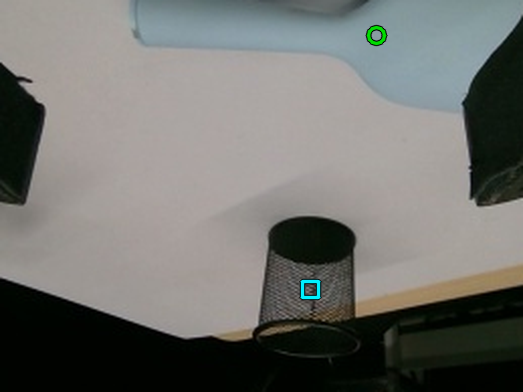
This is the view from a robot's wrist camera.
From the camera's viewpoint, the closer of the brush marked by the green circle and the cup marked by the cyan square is the brush.
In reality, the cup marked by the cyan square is three inches wide.
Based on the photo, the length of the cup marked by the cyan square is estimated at five inches.
